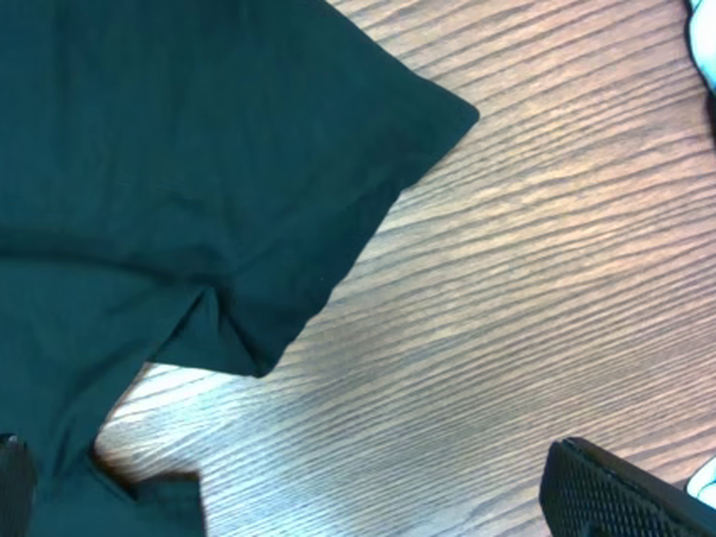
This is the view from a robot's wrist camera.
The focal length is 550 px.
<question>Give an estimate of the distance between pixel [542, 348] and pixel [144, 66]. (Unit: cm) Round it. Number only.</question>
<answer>27</answer>
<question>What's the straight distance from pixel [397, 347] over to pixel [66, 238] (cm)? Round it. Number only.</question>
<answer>20</answer>
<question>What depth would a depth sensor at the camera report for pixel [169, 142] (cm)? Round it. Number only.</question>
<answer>30</answer>
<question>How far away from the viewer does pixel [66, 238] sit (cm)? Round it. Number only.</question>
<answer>29</answer>
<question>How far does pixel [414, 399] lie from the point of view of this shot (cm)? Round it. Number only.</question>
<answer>31</answer>
